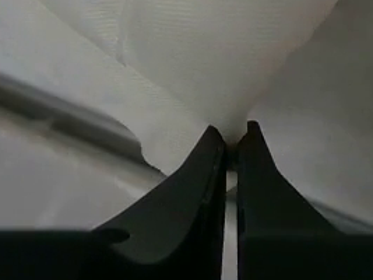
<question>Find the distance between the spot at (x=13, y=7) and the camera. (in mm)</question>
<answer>209 millimetres</answer>
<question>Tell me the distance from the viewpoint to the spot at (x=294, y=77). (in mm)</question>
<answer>179 millimetres</answer>
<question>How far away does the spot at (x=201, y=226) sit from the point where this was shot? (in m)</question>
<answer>0.084 metres</answer>
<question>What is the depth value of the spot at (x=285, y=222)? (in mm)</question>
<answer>82 millimetres</answer>
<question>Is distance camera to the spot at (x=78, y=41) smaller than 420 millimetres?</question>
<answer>yes</answer>
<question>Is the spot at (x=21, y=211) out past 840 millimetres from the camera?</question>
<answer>no</answer>
